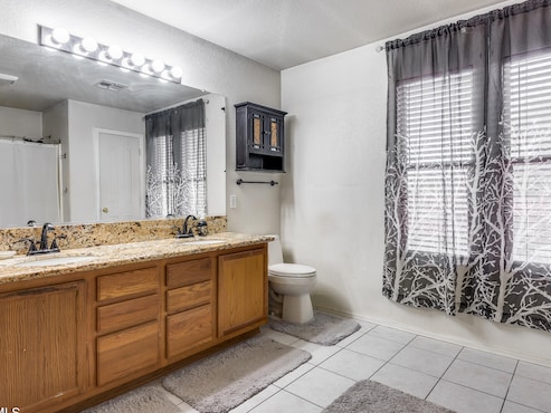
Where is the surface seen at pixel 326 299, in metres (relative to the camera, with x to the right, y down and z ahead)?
(0.50, 0.88, 3.34)

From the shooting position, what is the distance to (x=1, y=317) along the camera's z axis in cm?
159

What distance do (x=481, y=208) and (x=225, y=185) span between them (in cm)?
203

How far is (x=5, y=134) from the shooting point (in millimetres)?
2092

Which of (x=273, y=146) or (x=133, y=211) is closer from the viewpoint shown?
(x=133, y=211)

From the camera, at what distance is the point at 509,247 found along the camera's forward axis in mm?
2236

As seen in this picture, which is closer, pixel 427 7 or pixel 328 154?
pixel 427 7

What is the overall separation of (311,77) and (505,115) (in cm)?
177

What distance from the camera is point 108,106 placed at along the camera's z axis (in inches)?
98.4

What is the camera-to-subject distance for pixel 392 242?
9.13 feet

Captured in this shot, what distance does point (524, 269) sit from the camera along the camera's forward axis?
2194 mm

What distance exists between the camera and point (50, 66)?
2.20 m

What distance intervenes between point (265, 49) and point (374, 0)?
3.67 ft

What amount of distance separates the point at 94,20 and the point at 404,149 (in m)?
2.34

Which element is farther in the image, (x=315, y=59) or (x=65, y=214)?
(x=315, y=59)

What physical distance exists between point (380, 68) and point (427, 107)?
1.90ft

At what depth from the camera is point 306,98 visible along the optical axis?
3.41m

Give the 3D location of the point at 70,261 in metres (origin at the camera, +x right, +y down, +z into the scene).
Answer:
(-1.05, 0.28, 1.89)

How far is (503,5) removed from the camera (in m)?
2.26

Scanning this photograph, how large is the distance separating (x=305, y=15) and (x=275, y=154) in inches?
48.6

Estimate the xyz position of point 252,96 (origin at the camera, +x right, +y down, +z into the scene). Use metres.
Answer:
(-0.22, -1.06, 3.35)
